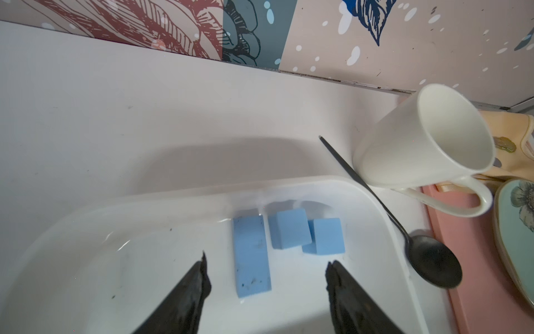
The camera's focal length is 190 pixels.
Decreasing the gripper's distance from the blue bar @ (251, 257) requires a lateral move to the left.
The horizontal direction the black spoon @ (436, 263) must move in the image to reach the blue bar @ (251, 257) is left.
